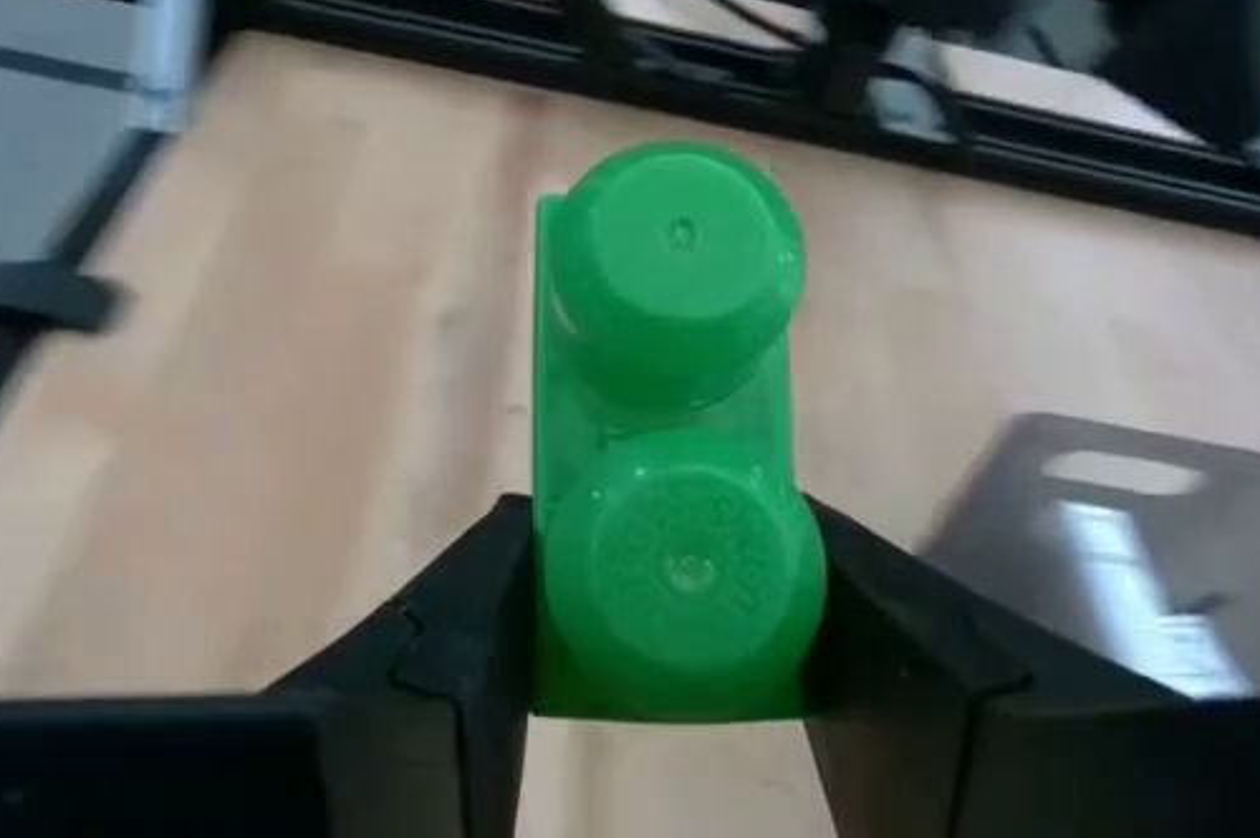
**Estimate the actual length of the green plastic two-stud brick. [meters] A rough figure will do.**
0.06 metres.

**For a two-finger grasp, how wide is the green plastic two-stud brick? [meters] A rough figure will do.**
0.03 metres.

